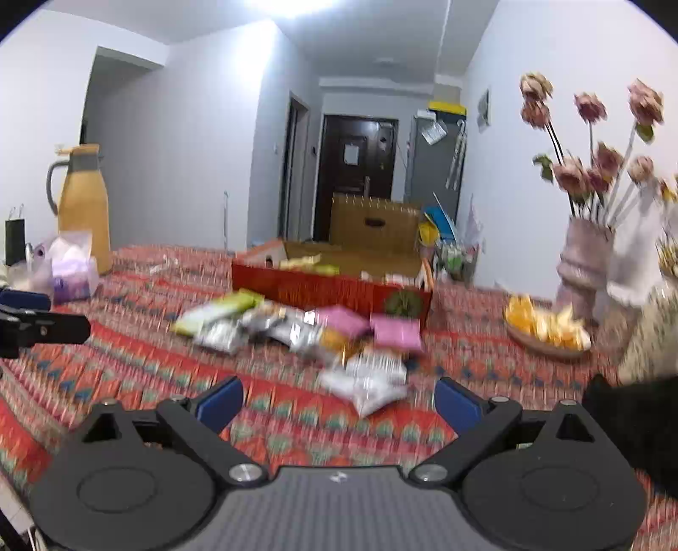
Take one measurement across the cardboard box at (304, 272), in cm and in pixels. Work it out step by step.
Physical span ~ 31.0 cm
Edge pixels: (232, 262), (431, 292)
Span in the image = sqrt((431 - 232)**2 + (292 - 262)**2) = 201 px
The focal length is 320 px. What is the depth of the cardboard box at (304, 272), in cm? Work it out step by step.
Depth = focal length * physical span / span in the image = 320 * 31.0 / 201 = 49.4 cm
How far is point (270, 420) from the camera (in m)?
0.259
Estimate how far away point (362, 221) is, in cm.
130.1
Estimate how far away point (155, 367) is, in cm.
30.3
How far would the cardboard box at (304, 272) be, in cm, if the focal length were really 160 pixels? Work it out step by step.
Depth = focal length * physical span / span in the image = 160 * 31.0 / 201 = 24.7 cm
